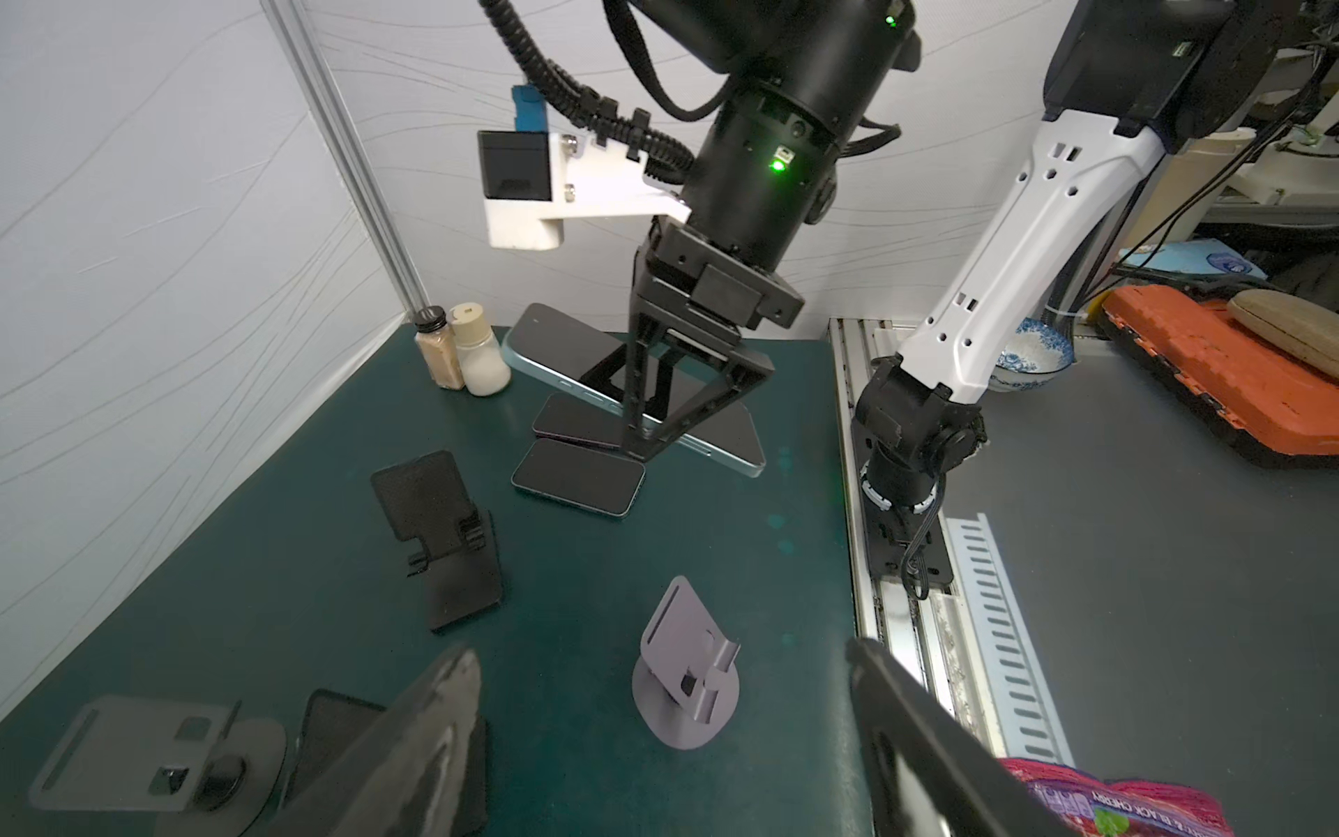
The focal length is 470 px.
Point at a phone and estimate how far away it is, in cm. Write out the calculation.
Pixel: (583, 478)
Edges: (570, 504), (586, 447)
Size in the image = √((586 - 570)² + (504 - 447)²) = 59 px
True size ≈ 7.0 cm
Depth = focal length × true size / size in the image = 470 × 7.0 / 59 = 55.8 cm
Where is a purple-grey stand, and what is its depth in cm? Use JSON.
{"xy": [685, 675], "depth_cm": 33.4}
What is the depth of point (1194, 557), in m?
0.419
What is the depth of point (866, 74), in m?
0.177
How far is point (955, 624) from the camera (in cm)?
39.6
